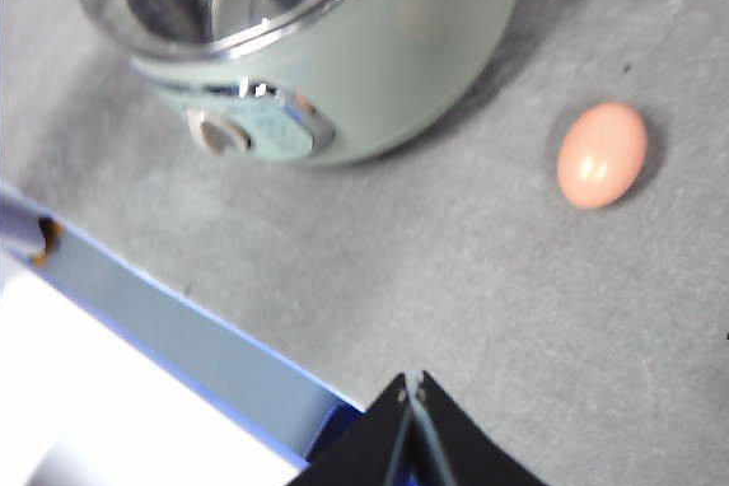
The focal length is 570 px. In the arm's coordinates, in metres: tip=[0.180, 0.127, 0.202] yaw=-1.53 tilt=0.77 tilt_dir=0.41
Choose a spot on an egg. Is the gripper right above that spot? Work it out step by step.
Egg: pixel (603, 155)
Going straight down, the gripper lands at: (529, 441)
Offset right in the picture: about 0.052 m
Offset up in the picture: about 0.142 m
Picture right, in the arm's axes = (cos(yaw), sin(yaw)) = (cos(-1.53), sin(-1.53)) = (0.041, -0.999)
Picture up, in the arm's axes = (-sin(yaw), cos(yaw)) = (0.999, 0.041)
Move = offset right * picture right + offset up * picture up = 0.052 * (0.041, -0.999) + 0.142 * (0.999, 0.041) = (0.144, -0.046) m
Goal = tip + move = (0.180, 0.127) + (0.144, -0.046) = (0.324, 0.081) m
Length of the move = sqrt(0.144^2 + (-0.046)^2) = 0.151 m
Lined up (within 0.02 m)? 0.151 >= 0.02, so no
